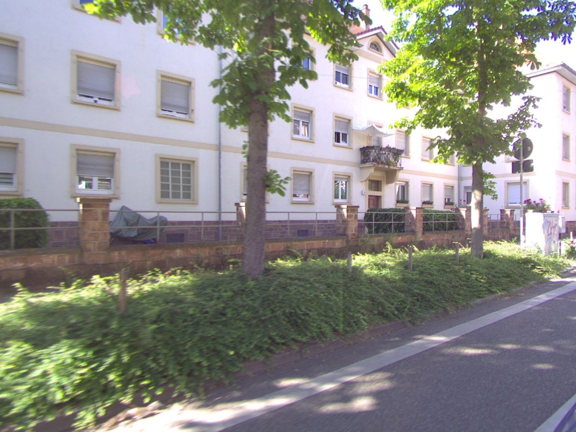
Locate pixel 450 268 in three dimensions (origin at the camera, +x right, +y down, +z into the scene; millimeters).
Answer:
(3051, 940, 6930)

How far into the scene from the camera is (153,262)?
8.05 metres

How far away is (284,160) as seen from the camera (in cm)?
1755

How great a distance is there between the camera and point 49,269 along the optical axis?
6.95 meters

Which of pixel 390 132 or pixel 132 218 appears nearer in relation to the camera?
pixel 132 218

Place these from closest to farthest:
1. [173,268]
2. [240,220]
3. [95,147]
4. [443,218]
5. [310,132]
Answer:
1. [173,268]
2. [240,220]
3. [95,147]
4. [443,218]
5. [310,132]

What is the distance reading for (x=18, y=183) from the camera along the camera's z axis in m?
11.6

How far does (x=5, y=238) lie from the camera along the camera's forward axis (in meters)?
7.11

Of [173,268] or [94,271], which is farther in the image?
[173,268]

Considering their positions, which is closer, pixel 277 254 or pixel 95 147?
pixel 277 254

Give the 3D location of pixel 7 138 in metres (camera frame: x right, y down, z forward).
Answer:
(-8.44, -2.27, 11.41)

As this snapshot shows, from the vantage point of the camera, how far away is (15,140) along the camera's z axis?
11519 millimetres

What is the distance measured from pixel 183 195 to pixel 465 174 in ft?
69.1

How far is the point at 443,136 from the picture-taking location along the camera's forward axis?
836 cm

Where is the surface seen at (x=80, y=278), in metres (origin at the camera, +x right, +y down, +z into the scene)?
(-3.93, 1.15, 7.20)

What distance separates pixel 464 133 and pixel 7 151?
42.9 ft

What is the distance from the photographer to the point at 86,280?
729 centimetres

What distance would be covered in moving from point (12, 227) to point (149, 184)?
7201 mm

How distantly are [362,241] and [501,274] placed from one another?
474 cm

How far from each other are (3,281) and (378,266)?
6.48m

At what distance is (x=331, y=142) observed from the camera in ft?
63.4

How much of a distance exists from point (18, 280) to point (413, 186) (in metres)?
21.4

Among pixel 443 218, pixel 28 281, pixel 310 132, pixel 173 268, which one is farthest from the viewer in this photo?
pixel 310 132
